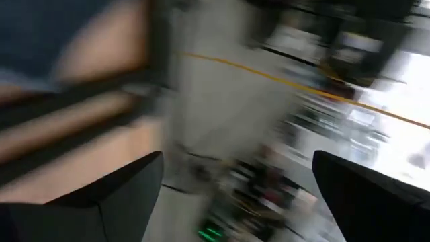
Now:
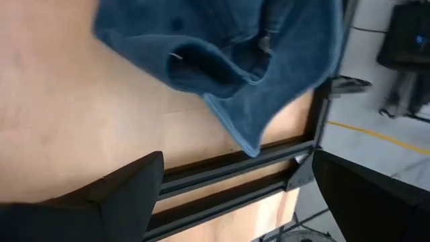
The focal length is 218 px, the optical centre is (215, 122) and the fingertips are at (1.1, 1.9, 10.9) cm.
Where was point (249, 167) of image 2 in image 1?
[60, 108]
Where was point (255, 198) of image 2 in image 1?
[89, 142]
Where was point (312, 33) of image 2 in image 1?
out of view
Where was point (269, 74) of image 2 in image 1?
out of view
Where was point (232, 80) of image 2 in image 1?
out of view
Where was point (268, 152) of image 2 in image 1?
[86, 87]
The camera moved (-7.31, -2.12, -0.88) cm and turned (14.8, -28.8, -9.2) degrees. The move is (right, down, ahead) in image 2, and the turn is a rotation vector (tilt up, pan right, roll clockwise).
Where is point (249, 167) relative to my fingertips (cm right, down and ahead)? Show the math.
In image 1: (60, 108)
Lens distortion: small
With the camera's turn undone = (60, 108) rotated by (-14.8, 28.8, 9.2) degrees = (189, 151)
Shift in x = 189 - 249 = -60 px
Pixels from centre = 189 - 215 = -26 px
Depth = (focal length * move right - pixels from centre * move ahead) / shift = (218 * (-7.31) - (-26) * (-0.88)) / (-60) = (-1593.58 - 22.88) / (-60) = -1616.46 / (-60) = 26.9 cm
Right of the camera = (x - centre x) * depth / focal length = (249 - 215) * 26.9 / 218 = 4.2 cm
Down from the camera = (y - centre y) * depth / focal length = (167 - 122) * 26.9 / 218 = 5.6 cm
From the fingertips = (right, down, depth) - fingertips = (4.2, 5.6, 26.9) - (1.1, 1.9, 10.9) = (3.1, 3.7, 16.0) cm
Would the fingertips close on that exact spot? no
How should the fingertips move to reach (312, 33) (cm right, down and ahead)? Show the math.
In image 1: out of view, so can't triangulate
Depth ~ 20.3 cm
Right of the camera = (x - centre x) * depth / focal length = (312 - 215) * 20.3 / 218 = 9.0 cm
Down from the camera = (y - centre y) * depth / focal length = (33 - 122) * 20.3 / 218 = -8.3 cm
From the fingertips = (right, down, depth) - fingertips = (9.0, -8.3, 20.3) - (1.1, 1.9, 10.9) = (7.9, -10.2, 9.4) cm
Would the fingertips close on that exact spot? no
